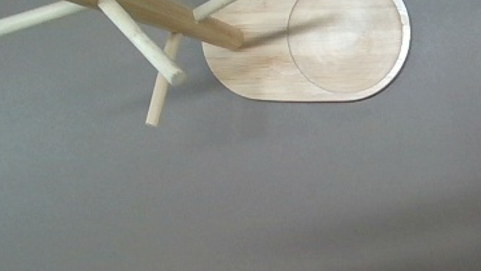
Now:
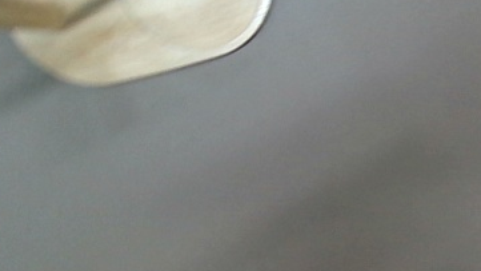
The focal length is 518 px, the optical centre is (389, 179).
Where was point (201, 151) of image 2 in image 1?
[307, 172]
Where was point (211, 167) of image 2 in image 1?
[310, 187]
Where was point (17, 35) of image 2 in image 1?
[205, 46]
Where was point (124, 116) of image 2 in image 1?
[258, 127]
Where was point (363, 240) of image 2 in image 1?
out of view
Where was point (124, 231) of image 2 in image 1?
[226, 218]
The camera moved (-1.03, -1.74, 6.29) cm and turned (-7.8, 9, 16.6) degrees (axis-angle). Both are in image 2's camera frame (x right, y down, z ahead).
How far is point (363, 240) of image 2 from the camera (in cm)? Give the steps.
Same point in image 1: out of view, so can't triangulate
Depth by eye ≈ 51.9 cm
